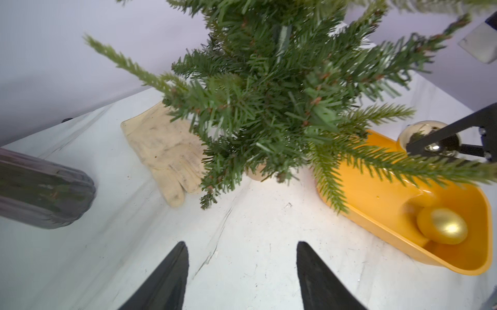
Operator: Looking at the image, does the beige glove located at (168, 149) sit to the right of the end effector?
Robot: No.
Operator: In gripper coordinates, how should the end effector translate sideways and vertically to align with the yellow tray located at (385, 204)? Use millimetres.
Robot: It's 276 millimetres right and 151 millimetres down.
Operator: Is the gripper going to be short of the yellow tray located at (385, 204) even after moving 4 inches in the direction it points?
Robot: Yes.
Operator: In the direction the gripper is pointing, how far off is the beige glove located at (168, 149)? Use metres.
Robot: Around 0.290 metres to go.
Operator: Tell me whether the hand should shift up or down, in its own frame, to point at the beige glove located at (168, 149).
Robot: Move the gripper down.
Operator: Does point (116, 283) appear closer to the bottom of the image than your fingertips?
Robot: Yes.
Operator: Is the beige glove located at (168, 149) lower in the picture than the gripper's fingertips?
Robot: No.
